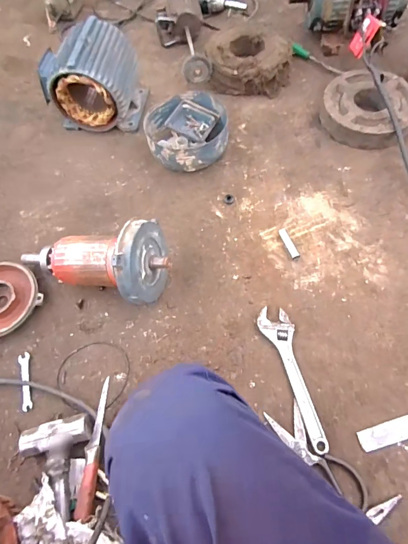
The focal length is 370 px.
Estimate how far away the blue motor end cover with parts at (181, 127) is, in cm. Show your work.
Edges: (143, 131), (228, 131)
Actual span parallel to the image plane ≈ 22.9 cm
Span in pixels = 228 − 143 = 85 px
Depth = focal length × actual span ÷ span in pixels = 370 × 22.9 ÷ 85 = 99.7 cm
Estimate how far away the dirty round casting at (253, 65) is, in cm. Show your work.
Edges: (205, 53), (292, 53)
Actual span parallel to the image plane ≈ 26.4 cm
Span in pixels = 292 − 205 = 87 px
Depth = focal length × actual span ÷ span in pixels = 370 × 26.4 ÷ 87 = 112.3 cm
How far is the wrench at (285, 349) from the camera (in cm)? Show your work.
Edges: (263, 307), (329, 451)
Actual span parallel to the image plane ≈ 31.9 cm
Span in pixels = √((329 − 263)² + (451 − 307)²) = 158 px
Depth = focal length × actual span ÷ span in pixels = 370 × 31.9 ÷ 158 = 74.7 cm
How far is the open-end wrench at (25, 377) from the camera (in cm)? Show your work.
Edges: (24, 352), (26, 412)
Actual span parallel to the image plane ≈ 12.8 cm
Span in pixels = √((26 − 24)² + (412 − 352)²) = 60 px
Depth = focal length × actual span ÷ span in pixels = 370 × 12.8 ÷ 60 = 78.9 cm
